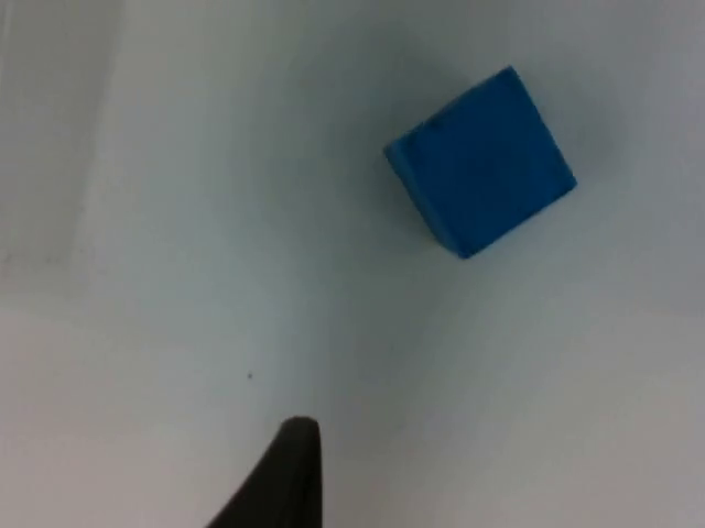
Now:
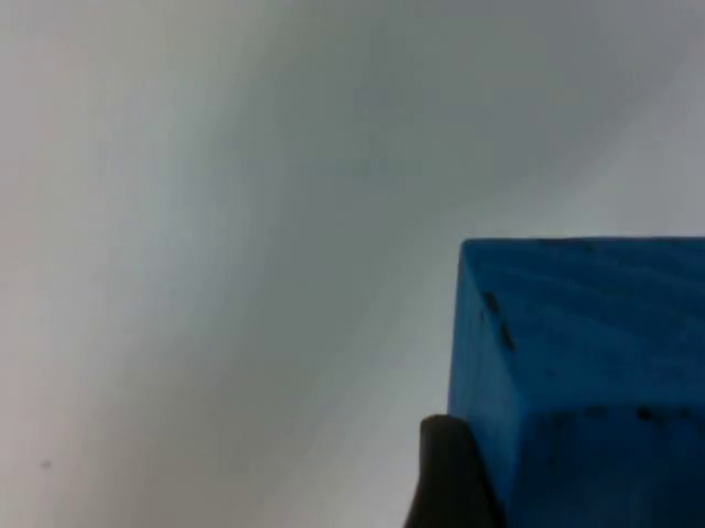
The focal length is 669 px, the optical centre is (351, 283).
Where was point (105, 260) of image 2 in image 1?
[262, 200]
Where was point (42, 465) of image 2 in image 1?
[254, 375]
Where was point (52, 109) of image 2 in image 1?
[206, 100]
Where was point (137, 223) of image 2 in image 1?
[277, 167]
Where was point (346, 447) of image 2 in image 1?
[476, 310]
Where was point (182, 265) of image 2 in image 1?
[315, 190]
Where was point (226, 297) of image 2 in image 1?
[352, 207]
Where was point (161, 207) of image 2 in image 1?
[291, 150]
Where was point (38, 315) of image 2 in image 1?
[227, 254]
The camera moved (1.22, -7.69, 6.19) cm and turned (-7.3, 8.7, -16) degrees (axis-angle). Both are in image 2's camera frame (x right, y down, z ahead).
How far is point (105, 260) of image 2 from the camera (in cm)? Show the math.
Match in image 1: (262, 200)
Lens distortion: small
Corrected for the turn = (262, 200) rotated by (7.3, -8.7, 16) degrees = (194, 71)
Disparity in y = 71 - 260 = -189 px
Pixels from centre = 71 - 283 = -212 px
Depth = (focal length * move down - pixels from centre * move ahead) / disparity = (669 * (-7.69) - (-212) * 6.19) / (-189) = (-5144.61 - (-1312.28)) / (-189) = -3832.33 / (-189) = 20.3 cm
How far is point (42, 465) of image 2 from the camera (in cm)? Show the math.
Match in image 1: (254, 375)
Lens distortion: small
Corrected for the turn = (254, 375) rotated by (7.3, -8.7, 16) degrees = (139, 246)
Disparity in y = 246 - 465 = -219 px
Pixels from centre = 246 - 283 = -37 px
Depth = (focal length * move down - pixels from centre * move ahead) / disparity = (669 * (-7.69) - (-37) * 6.19) / (-219) = (-5144.61 - (-229.03)) / (-219) = -4915.58 / (-219) = 22.4 cm
